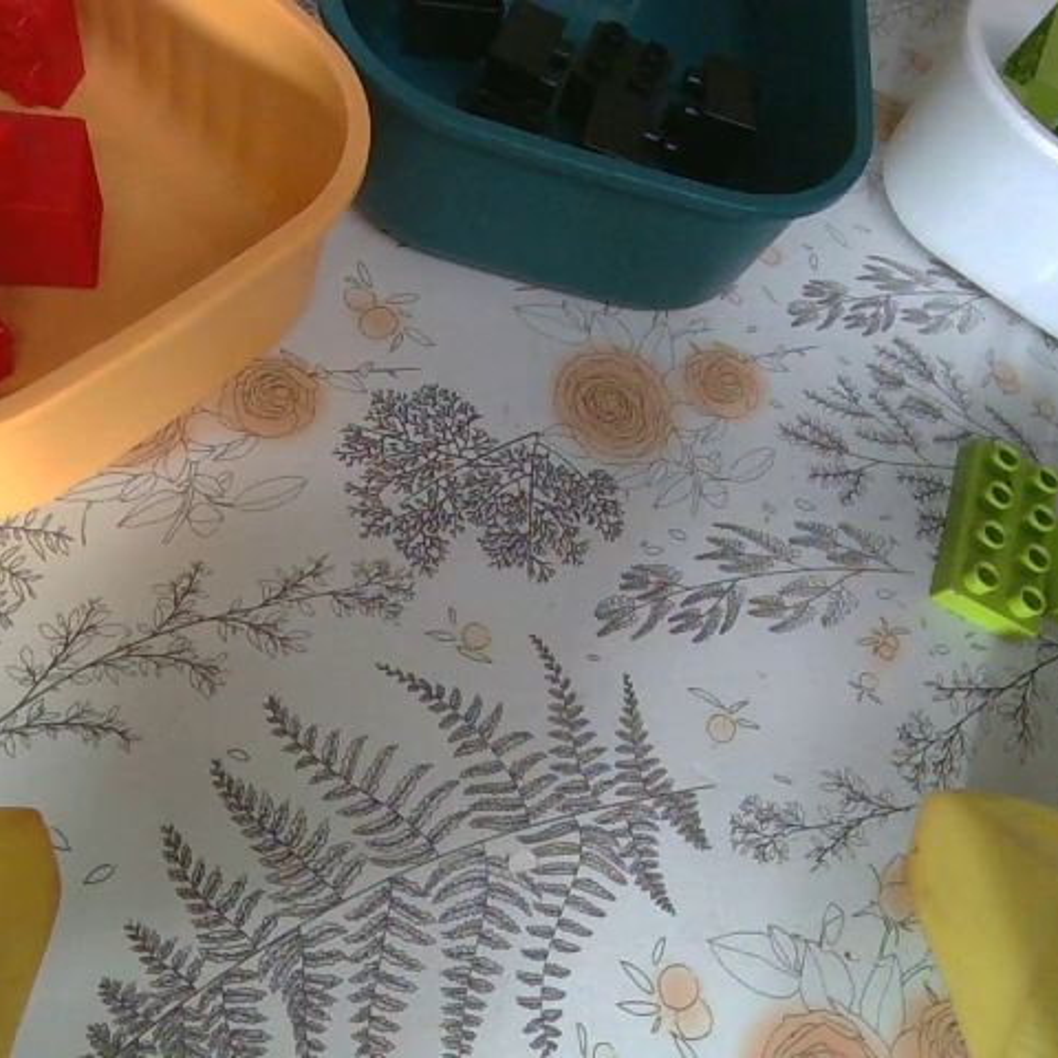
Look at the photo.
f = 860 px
> Would the orange bin at (223, 109) be left of centre in a horizontally flipped copy of this image?
no
> Pulling the green brick at (992, 563) toward the side edge of the photo it's closest to: left or right?
right
> Where should a highlight box go to cover the orange bin at (223, 109), right or left?
left
